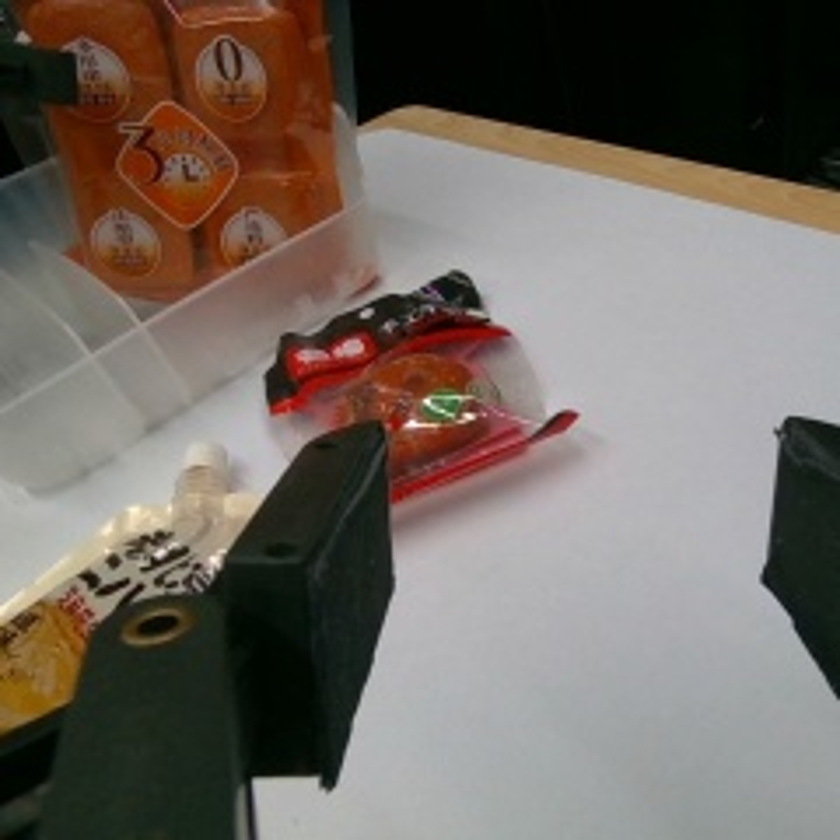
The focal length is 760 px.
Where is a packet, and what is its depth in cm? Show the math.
Position in the image: (411, 362)
Endpoints: (278, 444), (518, 348)
Apparent size = √((518 - 278)² + (444 - 348)²) = 258 px
Physical size ≈ 11.7 cm
Depth = focal length · physical size / apparent size = 760 · 11.7 / 258 = 34.5 cm
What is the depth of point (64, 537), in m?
0.32
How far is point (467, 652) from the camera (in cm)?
24.3
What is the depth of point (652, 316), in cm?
36.1
